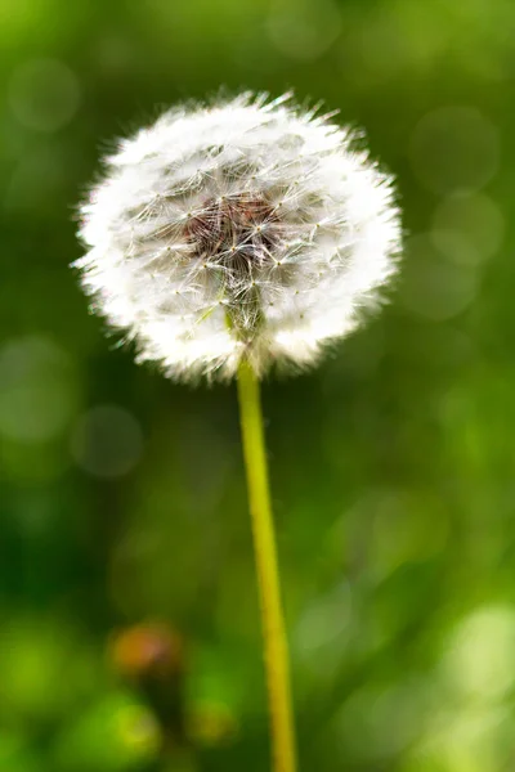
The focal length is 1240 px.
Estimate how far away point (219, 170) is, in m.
0.17
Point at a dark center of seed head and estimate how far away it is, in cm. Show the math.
Pixel: (234, 229)
Endpoints: (186, 233), (277, 225)
Span in pixels = sqrt((277 - 186)^2 + (233 - 225)^2) = 91 px
Real span: about 1.3 cm
Distance from the camera = focal length * real span / span in pixels = 1240 * 1.3 / 91 = 17.7 cm
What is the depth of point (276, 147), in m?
0.18
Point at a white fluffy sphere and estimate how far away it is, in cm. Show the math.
Pixel: (237, 236)
Endpoints: (75, 264), (394, 205)
Span in pixels = sqrt((394 - 75)^2 + (264 - 205)^2) = 324 px
Real span: about 4.6 cm
Distance from the camera = focal length * real span / span in pixels = 1240 * 4.6 / 324 = 17.6 cm
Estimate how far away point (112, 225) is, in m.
0.18
